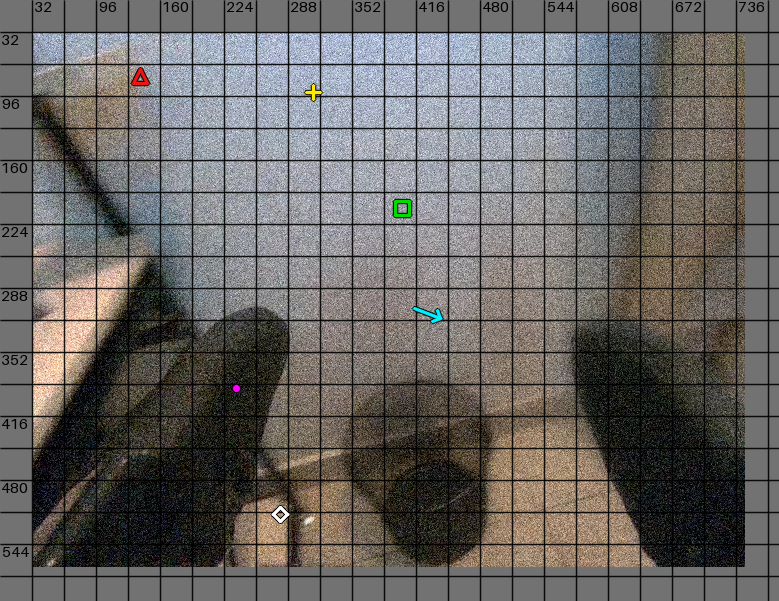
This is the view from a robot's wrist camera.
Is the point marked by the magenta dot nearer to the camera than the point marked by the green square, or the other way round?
In the depth comparison of the point marked by the green square and the point marked by the magenta dot, the closer one is the point marked by the magenta dot.
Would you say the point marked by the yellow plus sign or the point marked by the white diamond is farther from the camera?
Ranking the point marked by the yellow plus sign and the point marked by the white diamond by depth, the farther comes out as the point marked by the white diamond.
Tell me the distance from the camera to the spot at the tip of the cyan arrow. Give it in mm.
Looking through the camera, the spot at the tip of the cyan arrow is about 777 millimetres away.
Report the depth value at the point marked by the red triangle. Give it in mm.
The point marked by the red triangle appears at a camera distance of 494 millimetres.
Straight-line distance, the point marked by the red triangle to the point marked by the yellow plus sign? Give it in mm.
In the real scene, the point marked by the red triangle and the point marked by the yellow plus sign are separated by 186 millimetres, point to point.
